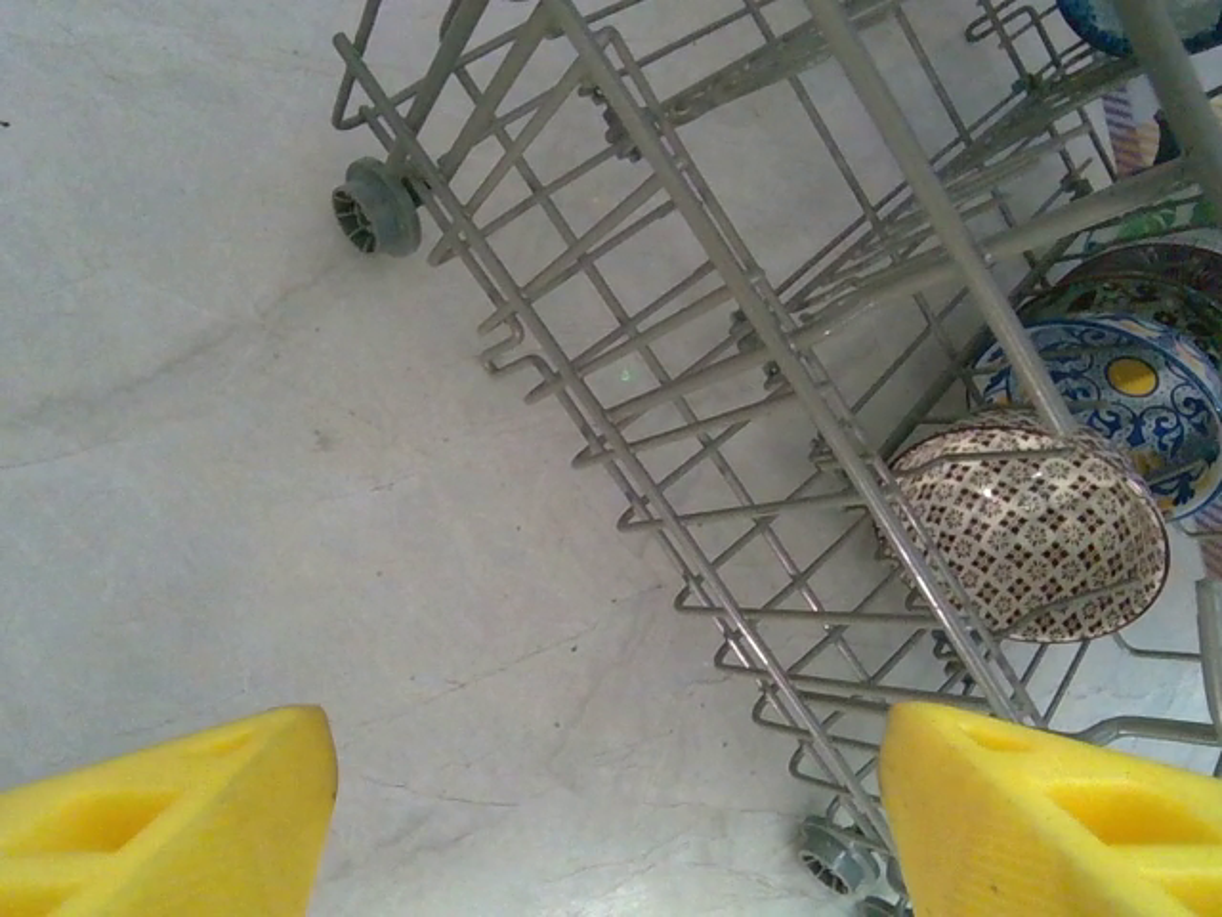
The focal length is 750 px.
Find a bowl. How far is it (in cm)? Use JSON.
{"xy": [1037, 526], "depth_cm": 31.9}
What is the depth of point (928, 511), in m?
0.34
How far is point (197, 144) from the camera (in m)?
0.27
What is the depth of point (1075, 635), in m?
0.32
